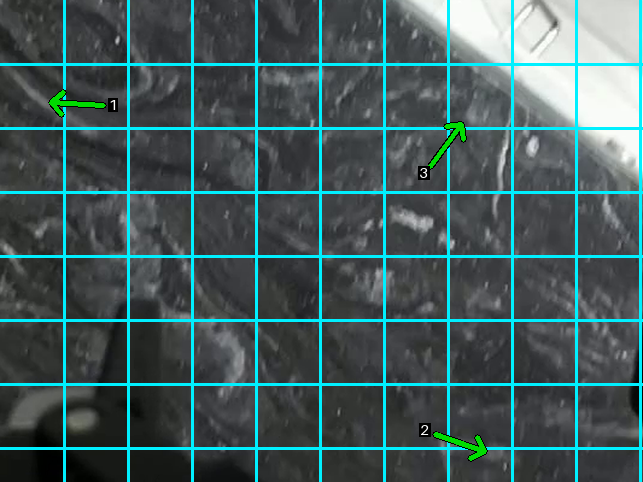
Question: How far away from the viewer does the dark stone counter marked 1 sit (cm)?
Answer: 45.7 cm.

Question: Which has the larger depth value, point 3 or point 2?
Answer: Point 2.

